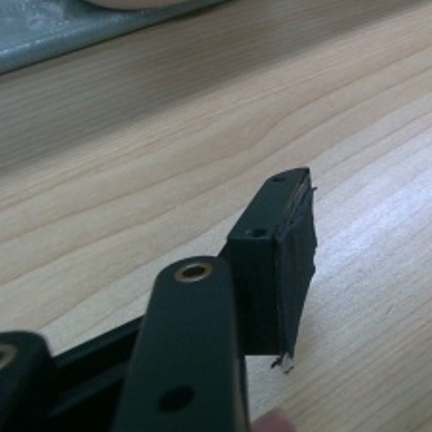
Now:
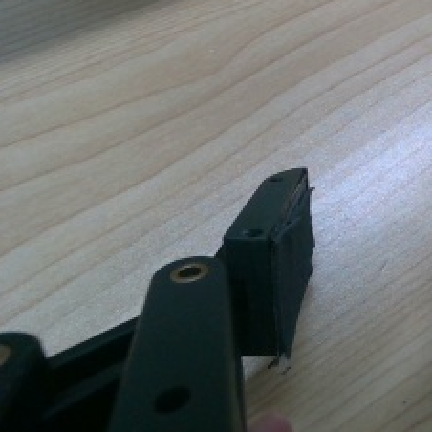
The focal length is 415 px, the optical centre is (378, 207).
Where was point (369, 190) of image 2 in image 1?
[378, 245]
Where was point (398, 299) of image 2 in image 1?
[402, 337]
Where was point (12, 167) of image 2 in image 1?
[90, 227]
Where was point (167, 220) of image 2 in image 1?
hidden
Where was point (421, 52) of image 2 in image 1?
[420, 127]
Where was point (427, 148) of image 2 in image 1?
[425, 209]
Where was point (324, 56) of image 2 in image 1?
[339, 132]
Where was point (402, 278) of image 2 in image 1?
[405, 320]
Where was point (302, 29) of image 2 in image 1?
[322, 110]
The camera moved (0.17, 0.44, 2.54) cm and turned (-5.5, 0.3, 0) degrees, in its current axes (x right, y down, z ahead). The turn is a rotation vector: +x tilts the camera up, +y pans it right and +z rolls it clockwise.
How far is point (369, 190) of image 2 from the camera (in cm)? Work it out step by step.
Same point in image 1: (378, 245)
Lens distortion: small
Corrected for the turn = (378, 245) rotated by (5.5, -0.3, 0) degrees = (376, 205)
Parallax in y = 205 − 190 = 15 px
Pixels from centre = 205 − 207 = -2 px
Depth = (focal length × move down − pixels from centre × move ahead) / parallax = (415 × 0.44 − (-2) × 2.54) / 15 = (182.6 − (-5.08)) / 15 = 187.68 / 15 = 12.5 cm
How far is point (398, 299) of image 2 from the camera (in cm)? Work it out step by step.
Same point in image 1: (402, 337)
Lens distortion: small
Corrected for the turn = (402, 337) rotated by (5.5, -0.3, 0) degrees = (399, 294)
Parallax in y = 294 − 299 = -5 px, too small to triangulate
Estimated depth ≈ 11.2 cm
